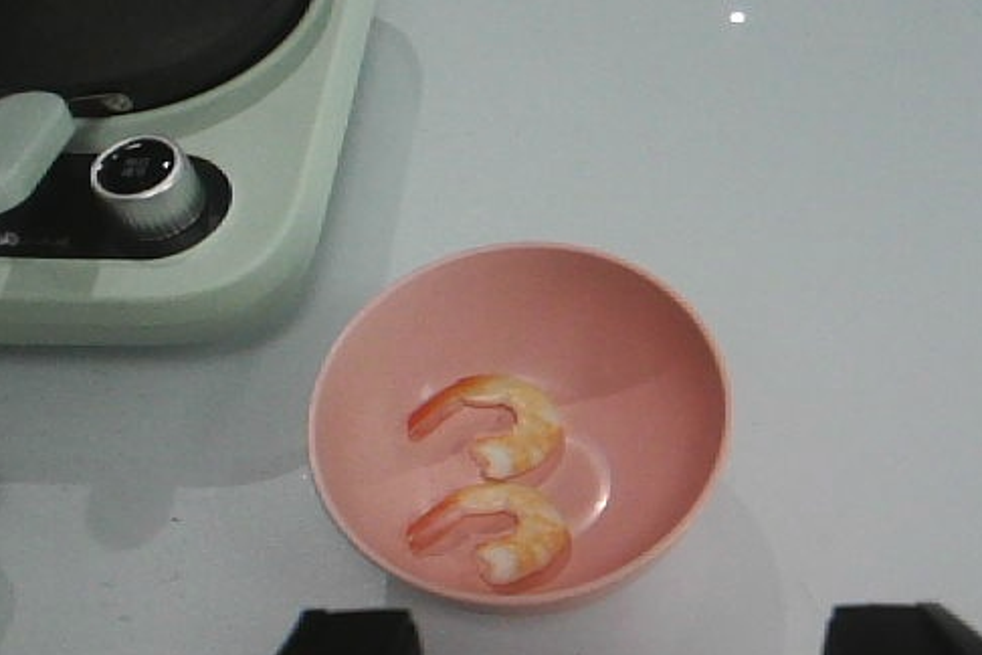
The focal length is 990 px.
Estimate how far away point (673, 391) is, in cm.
34.9
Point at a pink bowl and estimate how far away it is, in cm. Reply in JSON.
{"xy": [562, 316], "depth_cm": 36.8}
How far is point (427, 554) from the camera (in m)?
0.338
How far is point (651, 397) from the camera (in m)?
0.360
